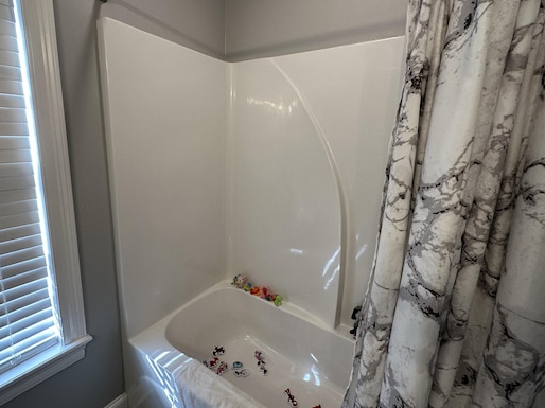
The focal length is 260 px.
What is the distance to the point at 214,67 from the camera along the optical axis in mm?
1526

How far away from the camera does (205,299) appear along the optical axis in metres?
1.70

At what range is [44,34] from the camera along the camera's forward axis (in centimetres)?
85

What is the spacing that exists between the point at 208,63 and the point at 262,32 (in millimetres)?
384

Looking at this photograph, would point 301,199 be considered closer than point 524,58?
No

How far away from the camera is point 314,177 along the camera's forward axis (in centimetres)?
149

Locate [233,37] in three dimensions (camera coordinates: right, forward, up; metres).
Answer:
(-0.26, 1.64, 1.09)

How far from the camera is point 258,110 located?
158 centimetres

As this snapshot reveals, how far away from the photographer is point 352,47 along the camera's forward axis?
1.29 meters

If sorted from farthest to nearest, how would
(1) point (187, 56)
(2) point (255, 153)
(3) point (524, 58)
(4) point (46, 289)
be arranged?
(2) point (255, 153)
(1) point (187, 56)
(4) point (46, 289)
(3) point (524, 58)

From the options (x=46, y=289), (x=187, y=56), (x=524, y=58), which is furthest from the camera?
(x=187, y=56)

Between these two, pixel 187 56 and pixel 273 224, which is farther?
pixel 273 224

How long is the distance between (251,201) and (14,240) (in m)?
1.18

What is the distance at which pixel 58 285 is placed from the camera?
1.02 metres

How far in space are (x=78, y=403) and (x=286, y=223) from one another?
1.36m

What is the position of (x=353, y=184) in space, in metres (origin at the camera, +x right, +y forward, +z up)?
(0.42, 1.42, 0.11)

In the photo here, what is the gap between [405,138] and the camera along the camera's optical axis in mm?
727

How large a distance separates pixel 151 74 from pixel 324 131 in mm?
924

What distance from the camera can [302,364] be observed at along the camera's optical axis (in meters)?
1.66

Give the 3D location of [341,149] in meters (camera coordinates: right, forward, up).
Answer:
(0.36, 1.41, 0.29)

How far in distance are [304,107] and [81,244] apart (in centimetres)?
129

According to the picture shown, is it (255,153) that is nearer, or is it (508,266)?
(508,266)

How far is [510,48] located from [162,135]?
4.21 ft
